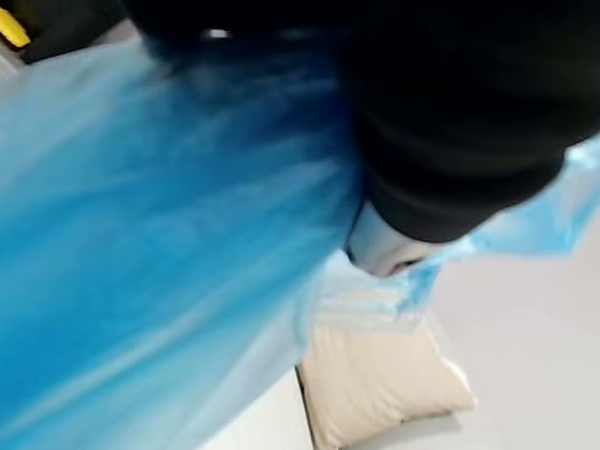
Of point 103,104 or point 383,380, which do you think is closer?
point 103,104

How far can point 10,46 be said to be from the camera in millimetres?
1041

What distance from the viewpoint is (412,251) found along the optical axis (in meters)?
0.09

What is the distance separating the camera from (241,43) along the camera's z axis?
80 mm

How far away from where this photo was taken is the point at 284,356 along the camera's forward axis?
12.5 centimetres

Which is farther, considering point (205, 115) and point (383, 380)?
point (383, 380)

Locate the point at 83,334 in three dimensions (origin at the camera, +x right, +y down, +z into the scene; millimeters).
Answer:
(-54, 27, 92)

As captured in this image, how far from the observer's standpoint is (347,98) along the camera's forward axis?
6.7 centimetres

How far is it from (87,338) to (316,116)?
78mm

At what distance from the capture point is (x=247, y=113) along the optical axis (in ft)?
0.29

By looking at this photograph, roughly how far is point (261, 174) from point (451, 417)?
2.844ft

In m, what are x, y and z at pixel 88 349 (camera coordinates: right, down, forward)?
(-0.053, 0.031, 0.093)

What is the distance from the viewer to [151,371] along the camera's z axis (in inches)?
4.00

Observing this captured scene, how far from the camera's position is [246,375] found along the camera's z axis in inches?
4.93

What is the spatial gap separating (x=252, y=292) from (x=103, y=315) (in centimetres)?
3.8

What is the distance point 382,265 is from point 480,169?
0.160 feet

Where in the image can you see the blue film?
(121, 263)

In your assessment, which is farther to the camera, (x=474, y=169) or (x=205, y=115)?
(x=205, y=115)
